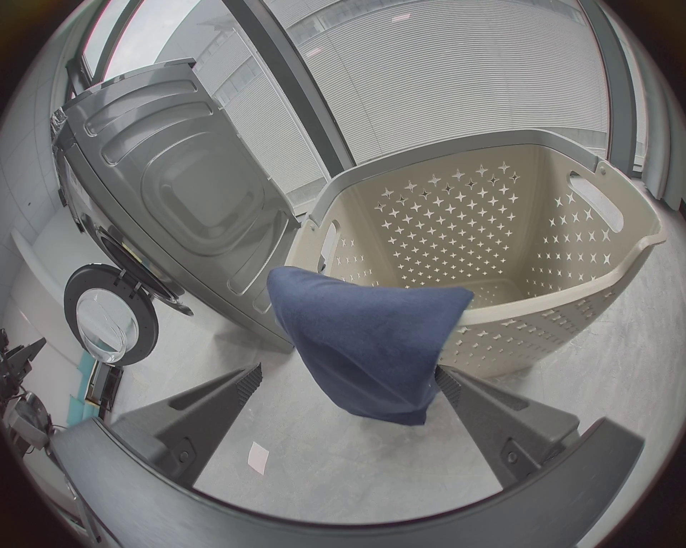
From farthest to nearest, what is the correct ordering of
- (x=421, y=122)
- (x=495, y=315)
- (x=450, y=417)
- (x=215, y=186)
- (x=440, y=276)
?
(x=421, y=122) → (x=440, y=276) → (x=215, y=186) → (x=450, y=417) → (x=495, y=315)

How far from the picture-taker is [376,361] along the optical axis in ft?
0.31

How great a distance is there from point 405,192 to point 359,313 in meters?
0.26

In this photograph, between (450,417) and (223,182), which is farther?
(223,182)

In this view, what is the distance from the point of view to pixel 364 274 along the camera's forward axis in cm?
34.5

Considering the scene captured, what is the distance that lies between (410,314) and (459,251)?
0.35m

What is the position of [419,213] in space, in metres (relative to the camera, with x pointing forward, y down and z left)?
(0.313, -0.108, -0.139)

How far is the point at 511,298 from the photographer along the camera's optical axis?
1.100 feet

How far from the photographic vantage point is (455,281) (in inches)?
17.04

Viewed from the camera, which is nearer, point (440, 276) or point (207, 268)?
point (207, 268)

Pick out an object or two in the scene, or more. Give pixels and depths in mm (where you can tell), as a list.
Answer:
- beige laundry basket [542,299]
- dark blue cloth [364,335]: 97 mm
- small white scrap [257,457]

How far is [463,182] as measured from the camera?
252 millimetres

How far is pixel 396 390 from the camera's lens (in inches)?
3.77

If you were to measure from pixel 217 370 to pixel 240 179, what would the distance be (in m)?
0.73

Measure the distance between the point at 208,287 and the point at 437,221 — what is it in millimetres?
465

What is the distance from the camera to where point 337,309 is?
0.353ft

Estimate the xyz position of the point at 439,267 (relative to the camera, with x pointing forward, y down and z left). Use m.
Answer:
(0.408, -0.013, -0.227)

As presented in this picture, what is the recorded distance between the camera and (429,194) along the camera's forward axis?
0.28 m
